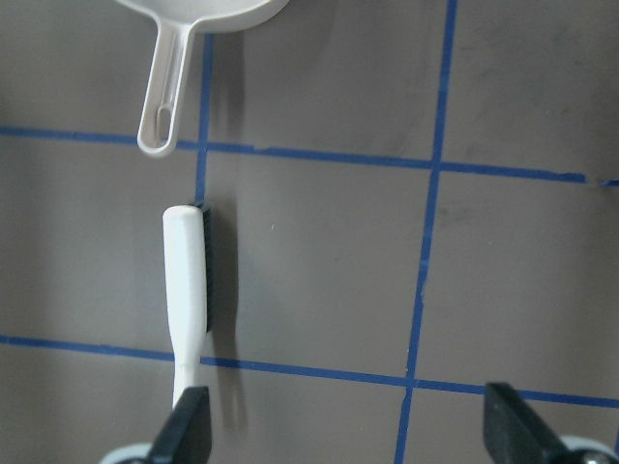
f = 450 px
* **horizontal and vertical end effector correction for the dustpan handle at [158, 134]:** 160 millimetres left and 126 millimetres up
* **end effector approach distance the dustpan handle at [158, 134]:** 283 millimetres
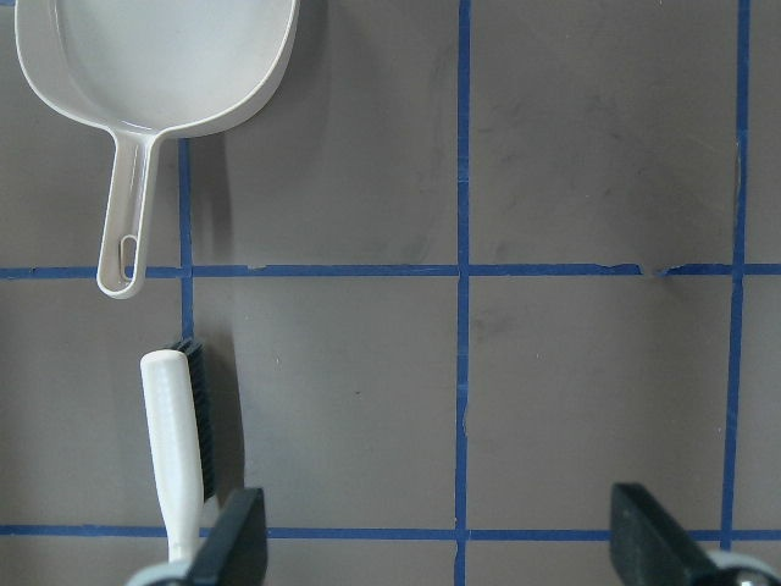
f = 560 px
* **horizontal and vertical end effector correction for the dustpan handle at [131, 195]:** 217 millimetres left and 107 millimetres up
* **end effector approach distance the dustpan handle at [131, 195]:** 291 millimetres
